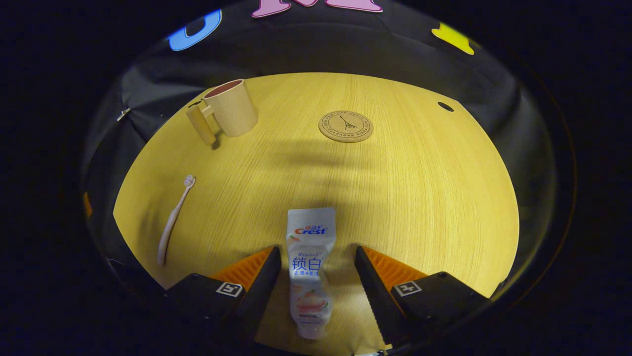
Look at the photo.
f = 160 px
<question>From where the camera sits, does the spot at <383, 106> lie nearer than the table near <419, 198>? (yes/no)</question>
<answer>No.</answer>
<question>Report the point-to-point distance between the spot at <253, 156> and the spot at <383, 106>. Tell me briefly.</question>
<answer>~0.297 m</answer>
<question>Depth estimate for the spot at <361, 219>, please. Tell me briefly.</question>
<answer>Maybe 0.166 m.</answer>
<question>Find the distance between the spot at <197, 267> and the camera. Tell me briefly.</question>
<answer>Roughly 0.133 m from the viewpoint.</answer>
<question>is the spot at <253, 156> closer than 0.4 m to the camera
(yes/no)</question>
<answer>Yes.</answer>
